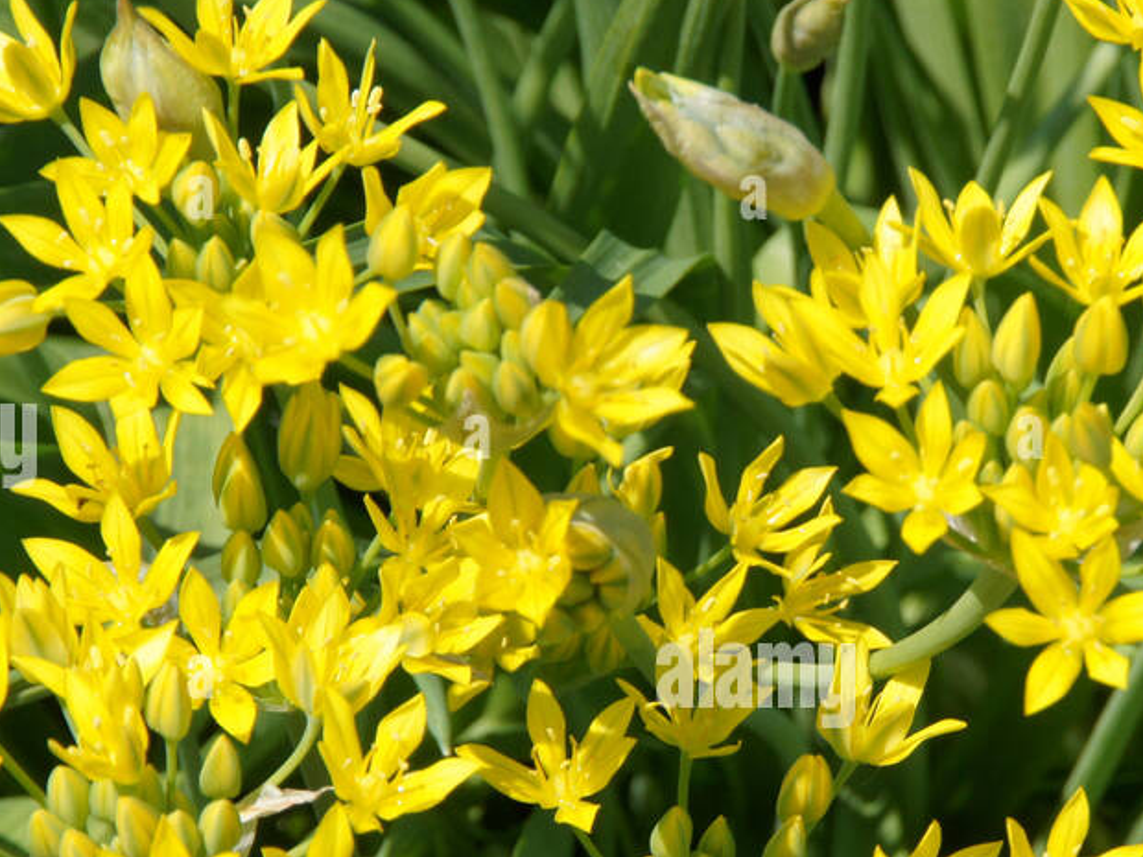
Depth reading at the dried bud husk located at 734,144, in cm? 34.5 cm
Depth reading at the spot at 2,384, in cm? 43.7 cm
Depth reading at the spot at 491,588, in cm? 32.3 cm
